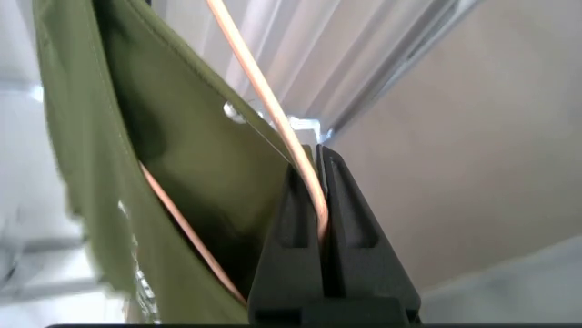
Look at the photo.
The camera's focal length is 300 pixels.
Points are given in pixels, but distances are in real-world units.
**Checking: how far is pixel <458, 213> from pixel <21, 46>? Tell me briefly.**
The distance from pixel <458, 213> to pixel <21, 46> is 1.626 meters.

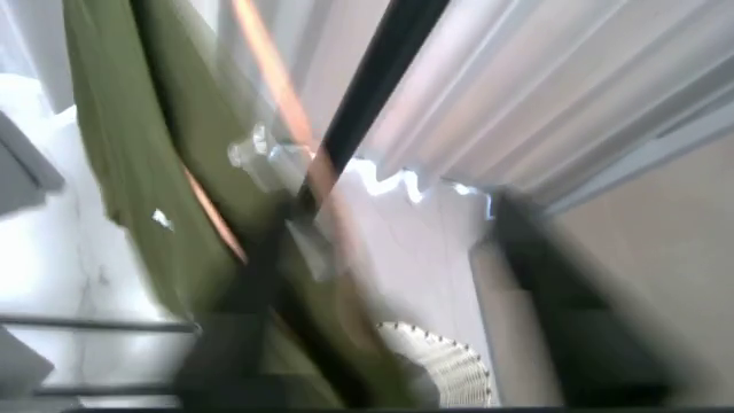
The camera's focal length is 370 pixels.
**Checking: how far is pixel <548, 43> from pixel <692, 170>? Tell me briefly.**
The distance from pixel <548, 43> to pixel <692, 170> is 0.472 meters.

